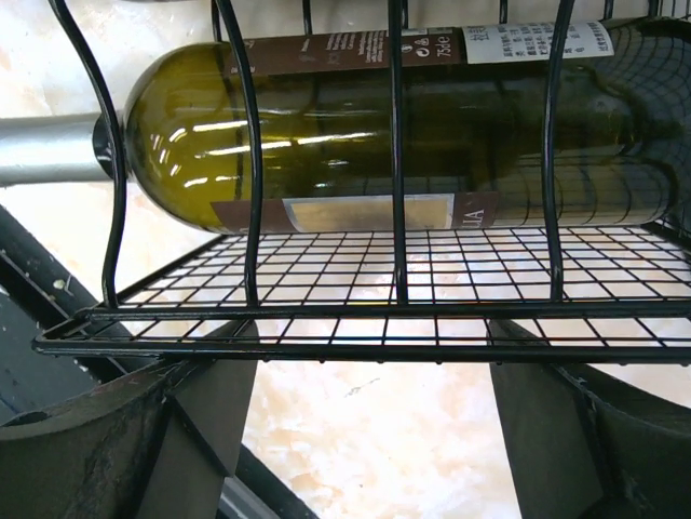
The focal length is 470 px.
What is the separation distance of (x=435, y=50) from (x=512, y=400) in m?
0.111

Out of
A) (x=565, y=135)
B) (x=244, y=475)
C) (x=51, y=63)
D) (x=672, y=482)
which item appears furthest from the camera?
(x=244, y=475)

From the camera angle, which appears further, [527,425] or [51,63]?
[51,63]

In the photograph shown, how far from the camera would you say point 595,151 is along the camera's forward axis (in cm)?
15.0

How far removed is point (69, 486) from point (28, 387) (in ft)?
0.996

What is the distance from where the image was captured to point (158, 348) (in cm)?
11.1

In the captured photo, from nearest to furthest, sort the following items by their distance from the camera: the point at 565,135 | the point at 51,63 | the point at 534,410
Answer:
the point at 534,410
the point at 565,135
the point at 51,63

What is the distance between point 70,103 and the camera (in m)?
0.251

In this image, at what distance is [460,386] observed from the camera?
0.268 m

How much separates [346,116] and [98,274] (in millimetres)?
199

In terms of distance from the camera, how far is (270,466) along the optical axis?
30.8 centimetres

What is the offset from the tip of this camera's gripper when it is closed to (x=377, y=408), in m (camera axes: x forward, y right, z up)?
(0.132, 0.012, -0.068)

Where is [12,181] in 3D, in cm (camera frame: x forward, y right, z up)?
(20.3, -13.7, 3.2)

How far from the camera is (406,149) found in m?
0.153

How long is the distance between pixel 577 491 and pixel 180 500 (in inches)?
3.02

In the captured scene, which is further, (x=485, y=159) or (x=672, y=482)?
(x=485, y=159)

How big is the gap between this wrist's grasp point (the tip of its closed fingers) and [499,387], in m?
0.044

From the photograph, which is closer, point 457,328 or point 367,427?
point 457,328

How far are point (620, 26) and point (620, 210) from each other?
61mm

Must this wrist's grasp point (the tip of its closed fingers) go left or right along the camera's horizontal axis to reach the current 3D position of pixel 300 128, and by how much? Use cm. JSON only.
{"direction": "left", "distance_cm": 2.2}

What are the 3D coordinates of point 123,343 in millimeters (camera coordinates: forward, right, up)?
(115, -53, -20)

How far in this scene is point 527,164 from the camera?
15.2 centimetres

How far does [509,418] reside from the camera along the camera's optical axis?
4.76 inches

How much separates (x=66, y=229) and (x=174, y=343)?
7.99 inches

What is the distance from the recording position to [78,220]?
0.272m

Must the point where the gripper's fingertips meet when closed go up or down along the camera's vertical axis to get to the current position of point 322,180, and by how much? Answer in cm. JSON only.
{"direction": "up", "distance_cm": 4.9}

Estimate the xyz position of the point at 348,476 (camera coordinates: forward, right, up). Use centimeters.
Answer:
(30.1, 0.2, -14.0)
